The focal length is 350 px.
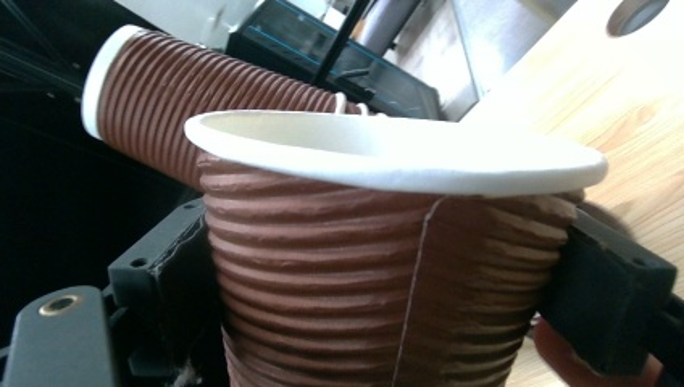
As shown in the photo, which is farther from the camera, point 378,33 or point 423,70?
point 378,33

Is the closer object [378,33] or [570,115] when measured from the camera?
[570,115]

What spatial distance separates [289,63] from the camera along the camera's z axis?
1598mm

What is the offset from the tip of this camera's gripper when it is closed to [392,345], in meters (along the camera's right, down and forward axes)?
(0.000, 0.020, -0.051)

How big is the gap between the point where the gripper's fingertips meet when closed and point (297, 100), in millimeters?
81

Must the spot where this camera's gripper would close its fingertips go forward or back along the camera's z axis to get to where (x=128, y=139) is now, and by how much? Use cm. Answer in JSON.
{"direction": "forward", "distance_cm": 5.0}

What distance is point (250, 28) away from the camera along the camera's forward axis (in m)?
1.611

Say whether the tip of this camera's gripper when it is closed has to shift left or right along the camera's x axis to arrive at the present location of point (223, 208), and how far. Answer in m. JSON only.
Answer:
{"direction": "left", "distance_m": 0.030}

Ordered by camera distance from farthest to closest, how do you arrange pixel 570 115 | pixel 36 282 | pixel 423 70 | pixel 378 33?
pixel 378 33
pixel 423 70
pixel 36 282
pixel 570 115

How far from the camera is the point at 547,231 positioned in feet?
0.206

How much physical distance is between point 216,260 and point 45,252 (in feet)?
4.977

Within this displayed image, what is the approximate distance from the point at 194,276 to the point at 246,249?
0.068 ft

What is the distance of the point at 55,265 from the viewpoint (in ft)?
3.994

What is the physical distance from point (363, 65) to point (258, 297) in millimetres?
1873

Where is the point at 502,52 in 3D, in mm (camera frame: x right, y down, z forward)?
(787, -687, 1701)

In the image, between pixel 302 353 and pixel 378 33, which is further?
pixel 378 33

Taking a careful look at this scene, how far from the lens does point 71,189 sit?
1243mm

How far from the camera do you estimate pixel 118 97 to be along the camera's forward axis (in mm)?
153

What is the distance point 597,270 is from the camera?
6.6cm

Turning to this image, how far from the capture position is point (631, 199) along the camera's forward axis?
23.2 cm

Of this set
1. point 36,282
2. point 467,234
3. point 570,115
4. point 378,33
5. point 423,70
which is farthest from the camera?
point 378,33

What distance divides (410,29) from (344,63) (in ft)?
6.847

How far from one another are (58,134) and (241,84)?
143.2 cm

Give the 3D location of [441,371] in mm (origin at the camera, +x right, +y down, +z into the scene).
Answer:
(19, 33, 65)

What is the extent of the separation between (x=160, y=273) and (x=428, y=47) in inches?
116.43

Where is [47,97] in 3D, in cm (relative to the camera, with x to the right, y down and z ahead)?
(-101.9, -33.2, 120.8)

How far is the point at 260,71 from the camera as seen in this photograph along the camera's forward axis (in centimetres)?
17.3
